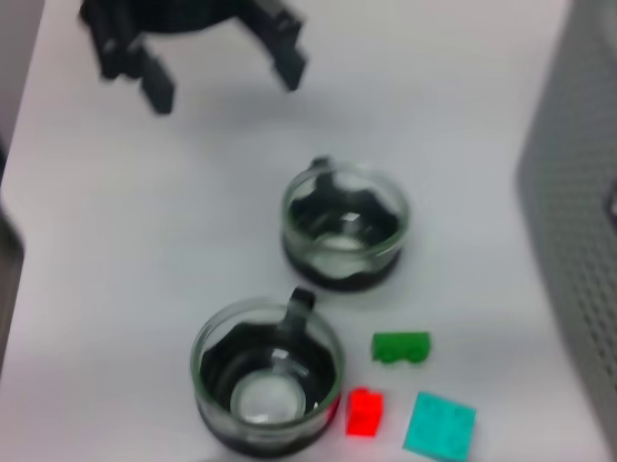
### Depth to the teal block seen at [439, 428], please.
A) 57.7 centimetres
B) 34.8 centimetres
B

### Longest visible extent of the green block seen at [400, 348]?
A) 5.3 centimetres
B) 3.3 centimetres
B

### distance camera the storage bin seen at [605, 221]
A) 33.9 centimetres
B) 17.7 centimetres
A

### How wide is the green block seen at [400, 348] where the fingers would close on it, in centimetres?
1.6 centimetres

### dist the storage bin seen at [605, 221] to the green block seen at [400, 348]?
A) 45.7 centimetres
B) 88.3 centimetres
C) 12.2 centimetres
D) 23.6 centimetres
C

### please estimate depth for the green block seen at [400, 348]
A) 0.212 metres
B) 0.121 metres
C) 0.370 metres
C

